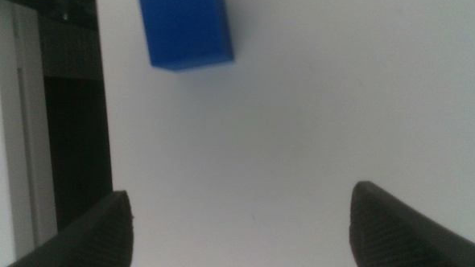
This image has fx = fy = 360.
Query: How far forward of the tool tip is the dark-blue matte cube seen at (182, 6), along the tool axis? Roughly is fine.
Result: I'd say 14cm.
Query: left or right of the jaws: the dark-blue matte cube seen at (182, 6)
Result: I'd say left.
